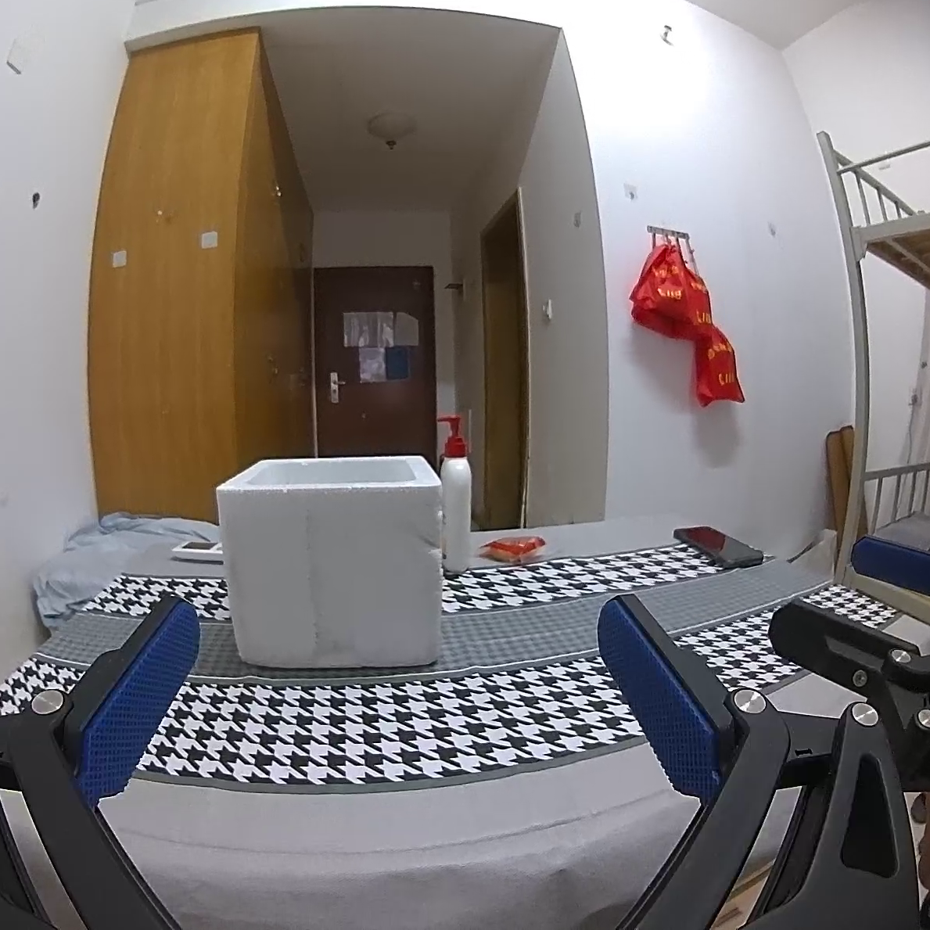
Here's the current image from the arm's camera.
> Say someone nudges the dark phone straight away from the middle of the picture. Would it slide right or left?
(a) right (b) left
(a) right
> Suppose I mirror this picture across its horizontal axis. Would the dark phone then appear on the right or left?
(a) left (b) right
(b) right
